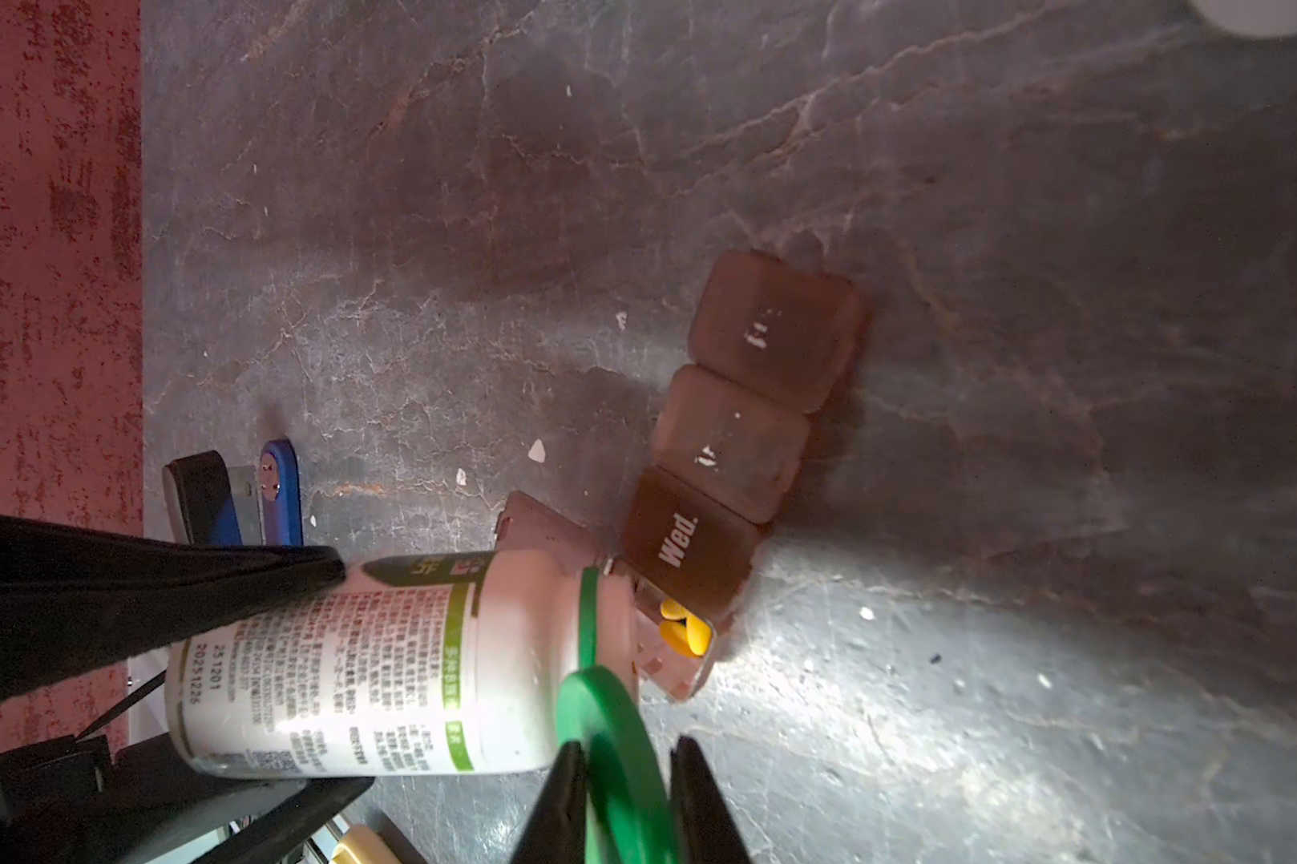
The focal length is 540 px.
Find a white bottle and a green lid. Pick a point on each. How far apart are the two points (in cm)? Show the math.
White bottle: pixel (406, 672), depth ≈ 11.4 cm
Green lid: pixel (631, 836), depth ≈ 7.6 cm
Gap in the image plane ≈ 4.7 cm
Depth gap = 11.4 − 7.6 = 3.8 cm
Distance = √(gap in the image plane² + depth gap²) = √(4.7² + 3.8²) = 6.0 cm
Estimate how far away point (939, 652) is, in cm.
13.5
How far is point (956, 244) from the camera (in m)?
0.13
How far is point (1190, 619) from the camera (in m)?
0.11
